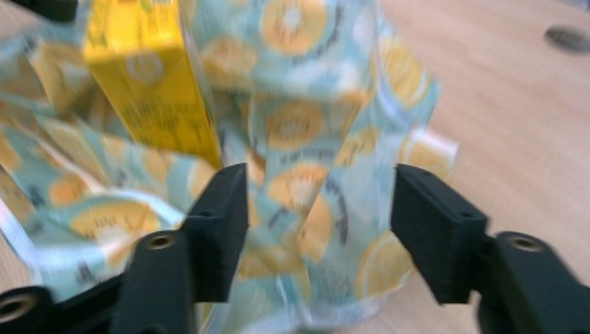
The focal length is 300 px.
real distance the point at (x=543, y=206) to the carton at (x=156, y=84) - 25.3 cm
